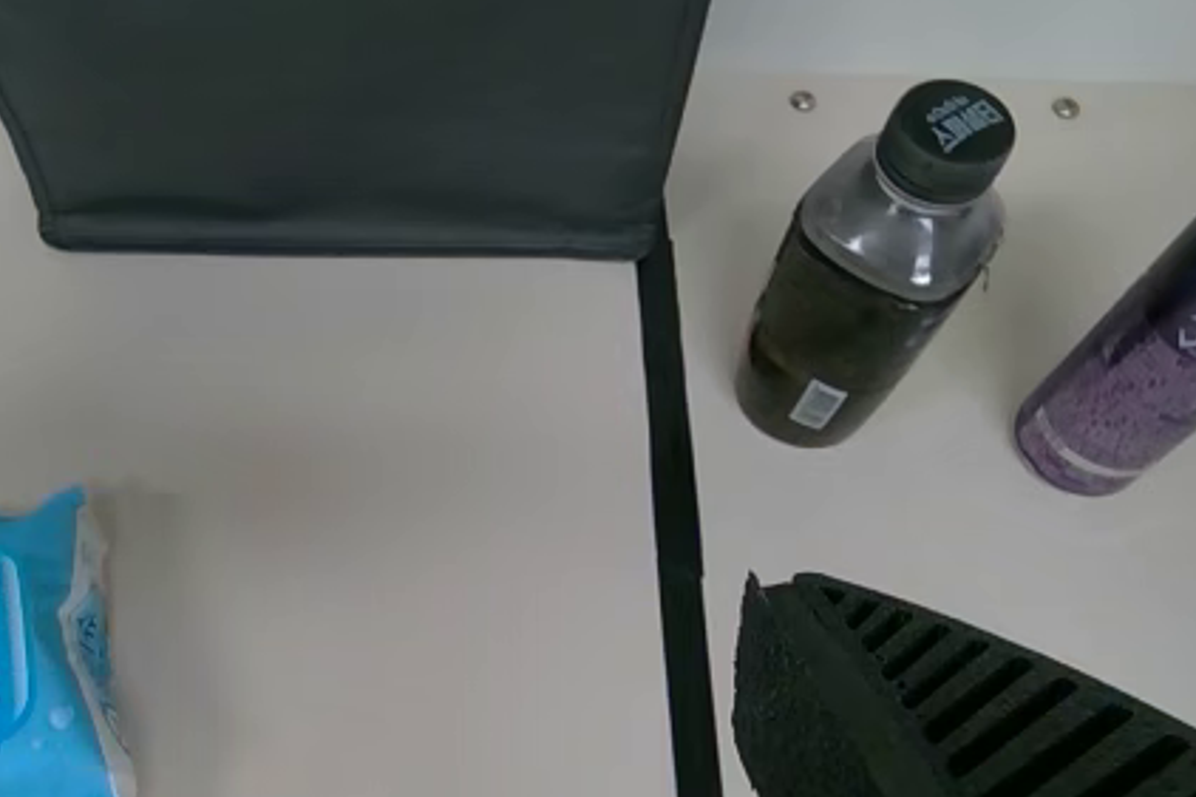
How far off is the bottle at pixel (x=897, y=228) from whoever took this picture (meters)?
approx. 0.383 m
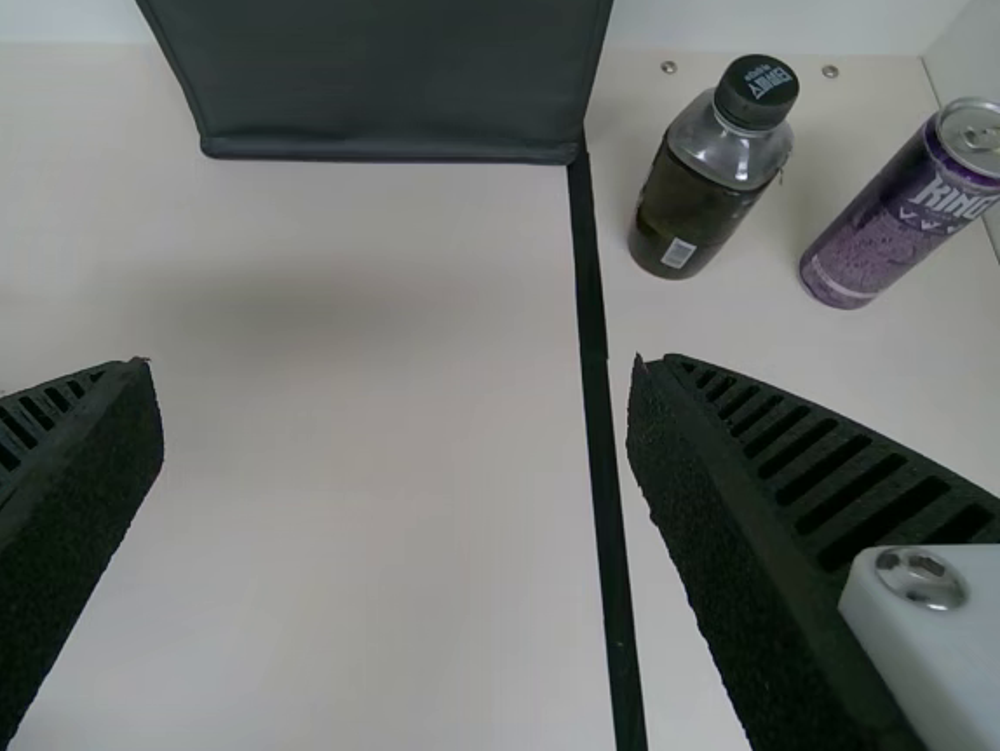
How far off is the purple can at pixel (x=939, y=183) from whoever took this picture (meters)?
approx. 0.371 m
